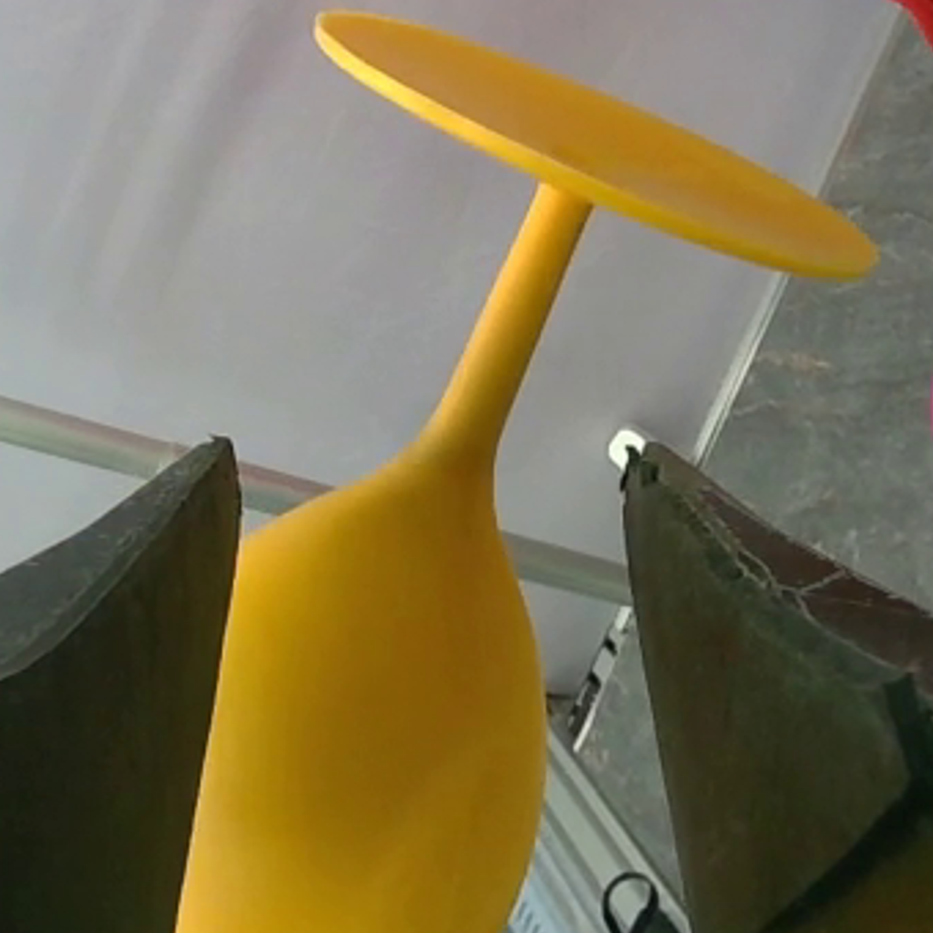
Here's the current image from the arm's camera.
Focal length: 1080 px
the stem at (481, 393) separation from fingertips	1.5 centimetres
